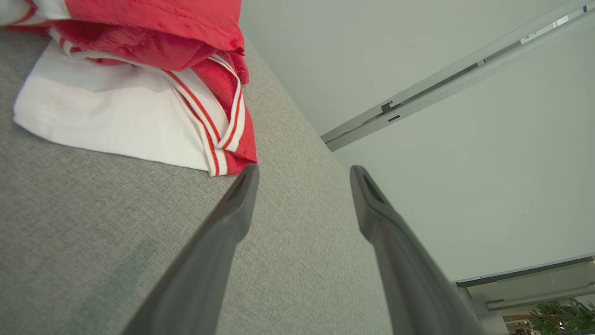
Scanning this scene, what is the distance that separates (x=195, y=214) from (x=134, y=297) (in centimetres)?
6.2

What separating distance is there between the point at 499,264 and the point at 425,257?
1339 millimetres

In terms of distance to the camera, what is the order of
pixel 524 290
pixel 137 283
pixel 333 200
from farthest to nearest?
pixel 524 290 → pixel 333 200 → pixel 137 283

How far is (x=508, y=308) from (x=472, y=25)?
16.439ft

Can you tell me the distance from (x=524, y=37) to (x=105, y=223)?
0.849 m

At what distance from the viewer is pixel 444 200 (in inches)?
32.98

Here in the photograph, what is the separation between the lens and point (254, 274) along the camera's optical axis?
0.635 ft

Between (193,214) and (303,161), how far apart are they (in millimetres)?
190

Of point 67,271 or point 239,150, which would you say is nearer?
point 67,271

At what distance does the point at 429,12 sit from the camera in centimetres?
53.4

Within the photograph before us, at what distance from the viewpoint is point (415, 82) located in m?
0.629

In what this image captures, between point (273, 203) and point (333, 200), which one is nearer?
point (273, 203)

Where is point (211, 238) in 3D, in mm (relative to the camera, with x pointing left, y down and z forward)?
(26, 24, 69)

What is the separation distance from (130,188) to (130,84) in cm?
7.9

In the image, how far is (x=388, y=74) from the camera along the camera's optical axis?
630mm

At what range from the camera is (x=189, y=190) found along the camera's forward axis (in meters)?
0.177

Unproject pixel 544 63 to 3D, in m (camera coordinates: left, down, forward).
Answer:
(-0.634, -0.252, 0.546)

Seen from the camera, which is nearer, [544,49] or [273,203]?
[273,203]

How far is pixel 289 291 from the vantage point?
0.215 m

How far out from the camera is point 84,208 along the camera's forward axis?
0.124 metres

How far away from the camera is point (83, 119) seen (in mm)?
136

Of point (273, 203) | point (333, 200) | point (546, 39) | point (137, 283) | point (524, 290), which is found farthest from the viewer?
point (524, 290)

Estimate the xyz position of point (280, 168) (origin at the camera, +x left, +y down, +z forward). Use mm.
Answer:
(21, 8, 282)
